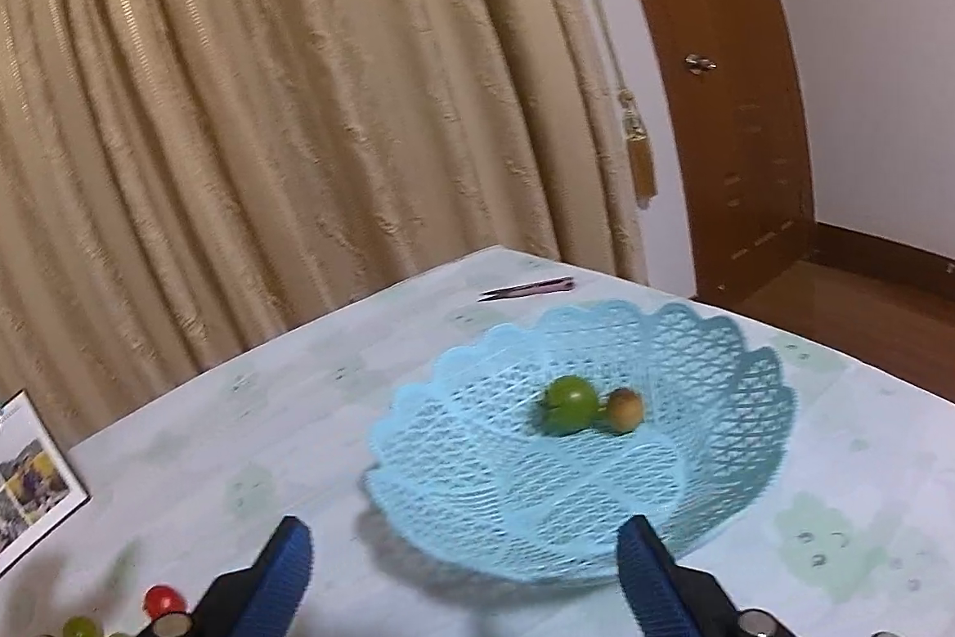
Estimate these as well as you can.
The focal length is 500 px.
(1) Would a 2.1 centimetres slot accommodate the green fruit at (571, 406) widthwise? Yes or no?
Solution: no
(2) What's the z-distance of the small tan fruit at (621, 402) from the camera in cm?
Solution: 28.0 centimetres
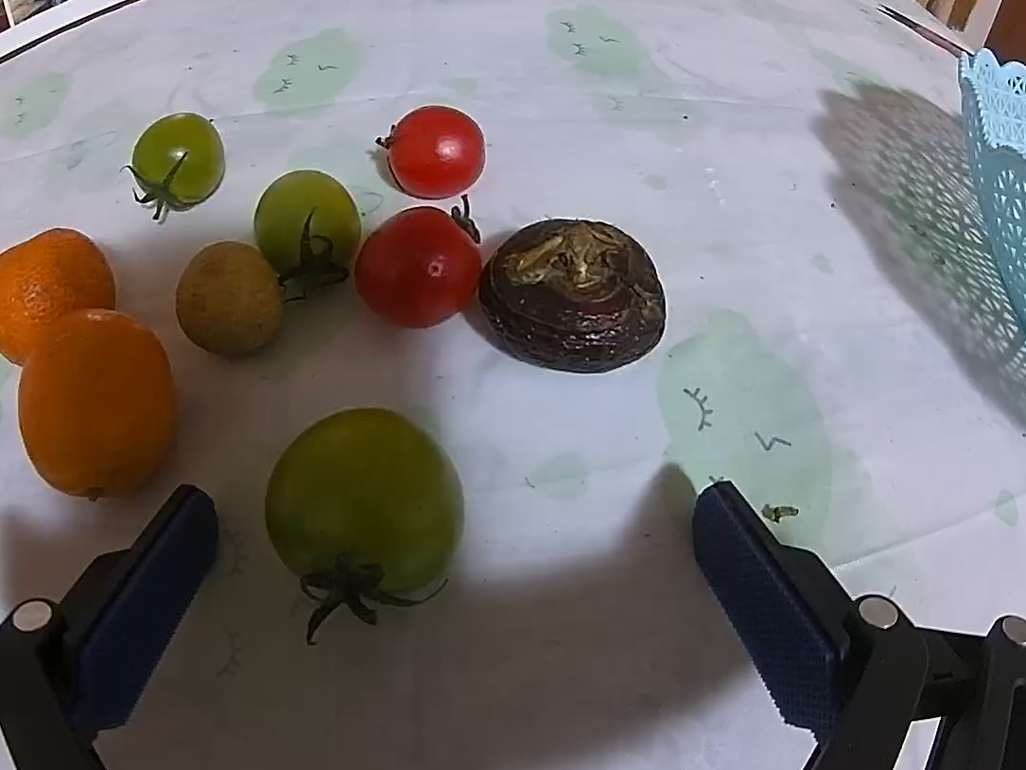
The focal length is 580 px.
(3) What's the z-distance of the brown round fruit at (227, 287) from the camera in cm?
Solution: 12.2 centimetres
